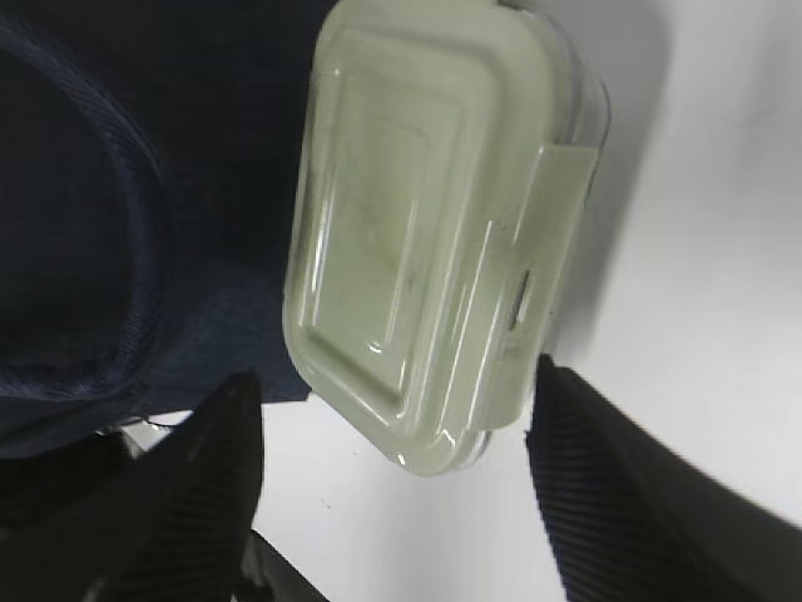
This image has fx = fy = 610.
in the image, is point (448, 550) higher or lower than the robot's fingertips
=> Lower
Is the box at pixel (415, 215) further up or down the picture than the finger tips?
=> Up
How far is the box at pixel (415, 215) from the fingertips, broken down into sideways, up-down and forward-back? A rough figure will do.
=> Right by 1 centimeter, up by 1 centimeter and forward by 7 centimeters
